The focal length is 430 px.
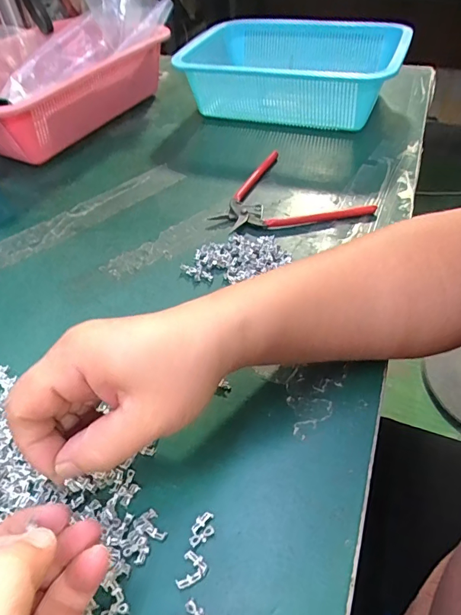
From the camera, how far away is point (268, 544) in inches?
8.57

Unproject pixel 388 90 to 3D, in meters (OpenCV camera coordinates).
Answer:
(0.191, -0.261, 0.522)

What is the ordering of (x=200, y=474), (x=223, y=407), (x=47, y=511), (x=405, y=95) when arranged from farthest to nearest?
1. (x=405, y=95)
2. (x=223, y=407)
3. (x=200, y=474)
4. (x=47, y=511)

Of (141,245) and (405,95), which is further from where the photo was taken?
(405,95)

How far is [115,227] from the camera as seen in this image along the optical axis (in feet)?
1.382

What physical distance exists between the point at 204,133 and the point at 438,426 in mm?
864

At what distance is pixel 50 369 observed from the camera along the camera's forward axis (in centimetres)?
19.0

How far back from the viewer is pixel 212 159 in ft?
1.619

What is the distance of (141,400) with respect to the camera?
193 millimetres

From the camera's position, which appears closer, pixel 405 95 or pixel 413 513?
pixel 413 513

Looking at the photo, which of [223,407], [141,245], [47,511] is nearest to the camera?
[47,511]

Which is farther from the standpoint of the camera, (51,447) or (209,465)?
(209,465)

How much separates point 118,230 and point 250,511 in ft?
0.942

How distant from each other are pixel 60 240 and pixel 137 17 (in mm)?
364

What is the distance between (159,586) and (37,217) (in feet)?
1.181

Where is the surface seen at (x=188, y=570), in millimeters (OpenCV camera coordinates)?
(-20, 128, 211)

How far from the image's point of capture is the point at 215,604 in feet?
0.660

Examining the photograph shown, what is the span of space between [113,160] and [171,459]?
382mm

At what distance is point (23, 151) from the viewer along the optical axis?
19.05 inches

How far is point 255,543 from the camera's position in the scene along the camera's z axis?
218mm

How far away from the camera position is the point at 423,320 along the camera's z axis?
0.828 ft

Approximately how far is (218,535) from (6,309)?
0.810 ft

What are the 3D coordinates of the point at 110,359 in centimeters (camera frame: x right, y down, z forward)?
(-5.3, 2.3, 19.0)
